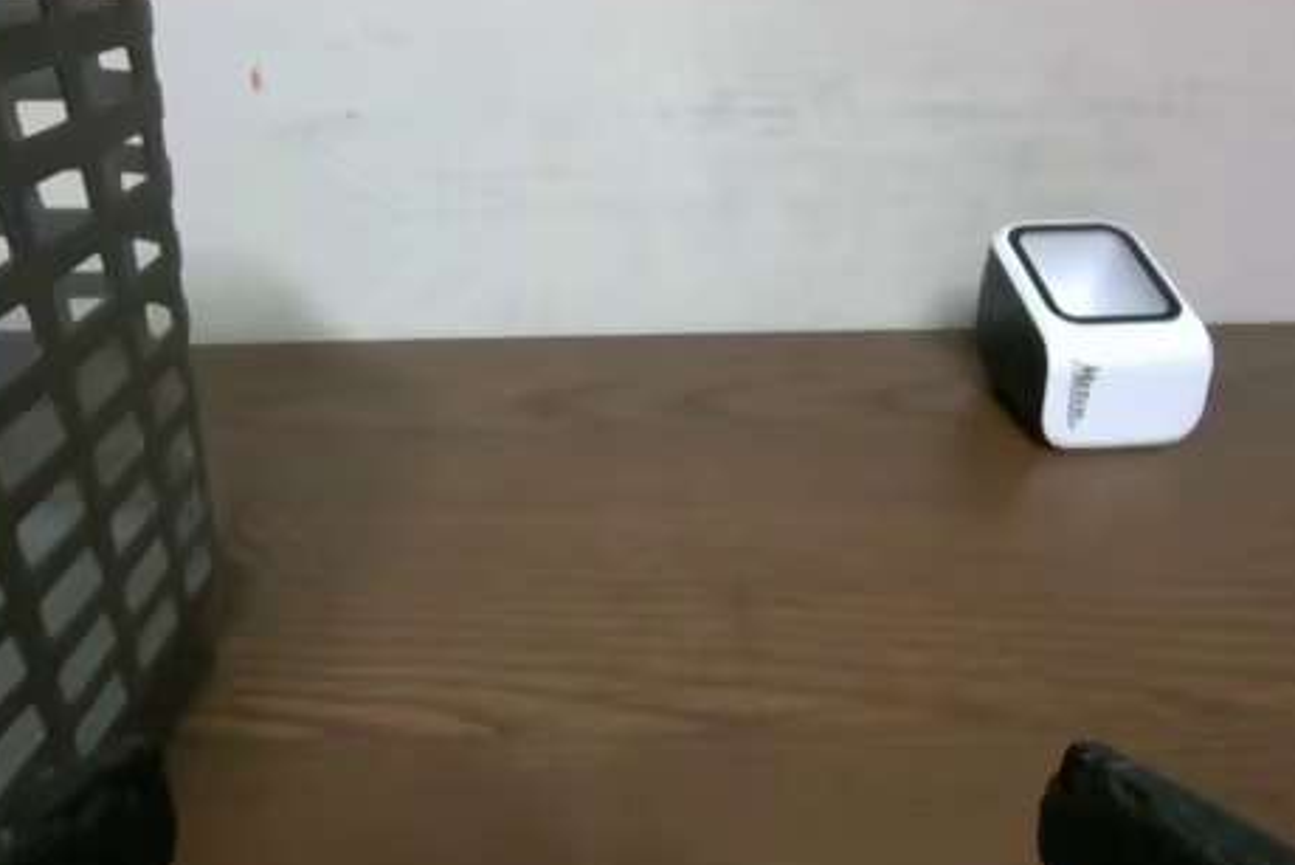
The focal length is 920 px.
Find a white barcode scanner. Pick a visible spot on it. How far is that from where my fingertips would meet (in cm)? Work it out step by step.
Where the fingertips would meet: at (590, 794), depth: about 9.5 cm
White barcode scanner: at (1093, 339), depth: about 45.7 cm
Ahead = object depth - fingertip depth = 45.7 - 9.5 = 36.2 cm
Right of the fingertips: about 24.9 cm
Down from the fingertips: about -9.9 cm
Total distance = sqrt(ahead^2 + right^2 + down^2) = sqrt(36.2^2 + 24.9^2 + (-9.9)^2) = 45.0 cm
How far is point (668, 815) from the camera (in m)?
0.294
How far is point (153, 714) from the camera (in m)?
0.309
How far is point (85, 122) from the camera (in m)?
0.239
